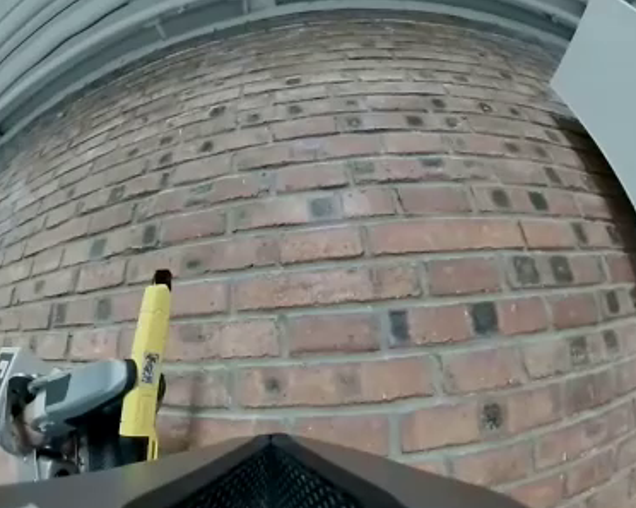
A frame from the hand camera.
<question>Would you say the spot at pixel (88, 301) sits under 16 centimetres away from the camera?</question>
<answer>no</answer>
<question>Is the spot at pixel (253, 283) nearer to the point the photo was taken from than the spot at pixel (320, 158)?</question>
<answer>yes</answer>
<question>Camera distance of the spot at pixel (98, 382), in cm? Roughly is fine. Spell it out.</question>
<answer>twelve centimetres</answer>
